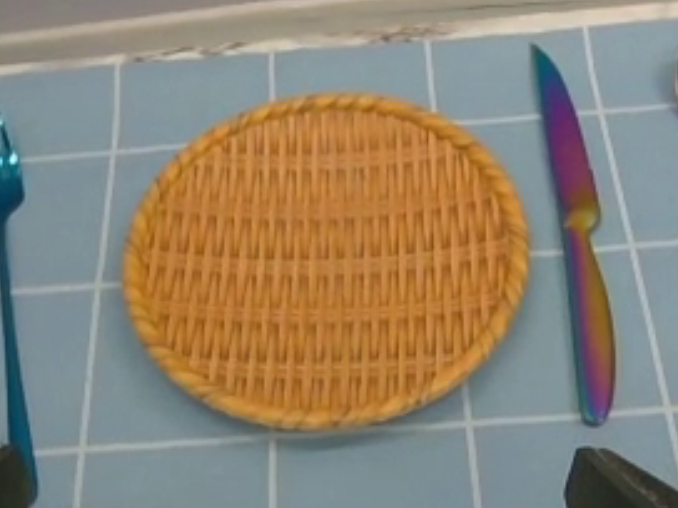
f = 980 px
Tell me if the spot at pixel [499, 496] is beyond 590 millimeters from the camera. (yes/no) No.
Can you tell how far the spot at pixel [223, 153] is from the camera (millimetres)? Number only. 475
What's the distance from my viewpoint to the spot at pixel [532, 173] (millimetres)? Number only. 474
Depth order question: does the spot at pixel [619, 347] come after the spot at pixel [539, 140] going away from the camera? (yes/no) No.
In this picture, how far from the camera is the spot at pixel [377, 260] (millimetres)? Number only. 439
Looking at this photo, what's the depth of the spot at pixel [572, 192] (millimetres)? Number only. 461
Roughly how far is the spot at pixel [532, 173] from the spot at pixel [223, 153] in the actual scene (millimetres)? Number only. 148
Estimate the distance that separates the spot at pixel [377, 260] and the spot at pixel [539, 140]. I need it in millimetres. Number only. 110
